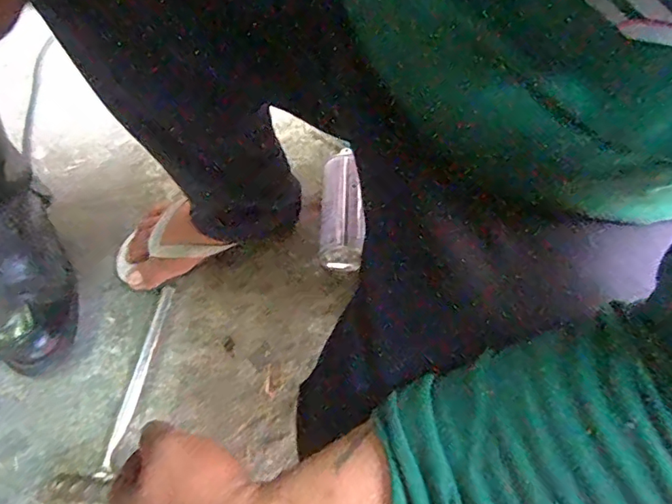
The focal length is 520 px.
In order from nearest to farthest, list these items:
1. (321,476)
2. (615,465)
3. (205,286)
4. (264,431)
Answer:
(615,465), (321,476), (264,431), (205,286)

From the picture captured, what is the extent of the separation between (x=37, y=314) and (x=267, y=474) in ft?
1.089

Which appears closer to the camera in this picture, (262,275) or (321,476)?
(321,476)

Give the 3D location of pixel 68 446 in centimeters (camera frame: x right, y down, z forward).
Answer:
(-30.8, 22.2, 59.5)

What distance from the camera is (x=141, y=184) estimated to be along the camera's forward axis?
769 mm

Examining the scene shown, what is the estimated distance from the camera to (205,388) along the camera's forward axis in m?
0.641

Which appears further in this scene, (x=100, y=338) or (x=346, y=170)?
(x=346, y=170)

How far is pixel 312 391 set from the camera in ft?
1.240

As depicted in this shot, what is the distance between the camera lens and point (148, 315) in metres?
0.674

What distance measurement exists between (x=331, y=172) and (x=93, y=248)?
34.8 centimetres

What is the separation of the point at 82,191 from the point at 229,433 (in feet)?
1.352

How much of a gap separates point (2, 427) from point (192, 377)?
0.716ft

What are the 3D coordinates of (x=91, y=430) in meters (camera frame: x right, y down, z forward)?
(-0.288, 0.208, 0.608)

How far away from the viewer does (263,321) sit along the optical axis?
68.7 centimetres

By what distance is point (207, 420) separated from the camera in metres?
0.625

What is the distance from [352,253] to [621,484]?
0.491 metres

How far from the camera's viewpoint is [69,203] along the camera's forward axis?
28.64 inches

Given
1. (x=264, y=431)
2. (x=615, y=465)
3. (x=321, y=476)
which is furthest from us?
(x=264, y=431)

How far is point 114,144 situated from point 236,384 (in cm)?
42.7

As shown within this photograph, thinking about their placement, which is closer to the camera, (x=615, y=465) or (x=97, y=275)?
(x=615, y=465)

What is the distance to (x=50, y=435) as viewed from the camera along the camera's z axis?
23.50 inches

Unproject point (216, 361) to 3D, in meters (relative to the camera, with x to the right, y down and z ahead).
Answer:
(-0.152, 0.137, 0.658)

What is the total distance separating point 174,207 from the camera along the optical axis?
684mm
